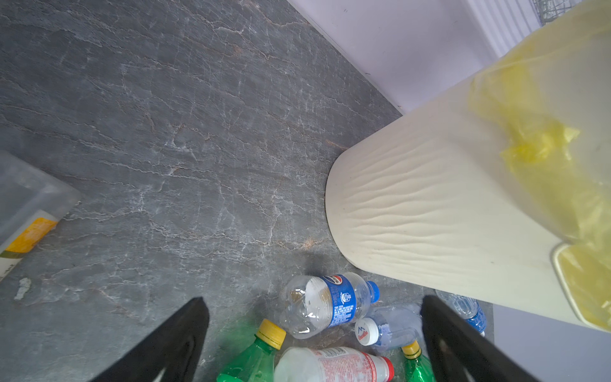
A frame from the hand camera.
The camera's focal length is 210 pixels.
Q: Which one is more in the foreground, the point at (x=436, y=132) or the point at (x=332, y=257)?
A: The point at (x=436, y=132)
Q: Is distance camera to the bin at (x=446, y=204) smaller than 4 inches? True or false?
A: False
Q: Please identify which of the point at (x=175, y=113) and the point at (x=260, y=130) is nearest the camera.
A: The point at (x=175, y=113)
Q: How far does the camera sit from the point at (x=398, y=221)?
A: About 9.2 inches
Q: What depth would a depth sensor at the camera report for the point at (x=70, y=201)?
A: About 7.3 inches
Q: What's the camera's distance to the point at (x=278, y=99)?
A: About 13.3 inches
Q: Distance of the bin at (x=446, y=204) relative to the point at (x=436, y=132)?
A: About 2.5 inches
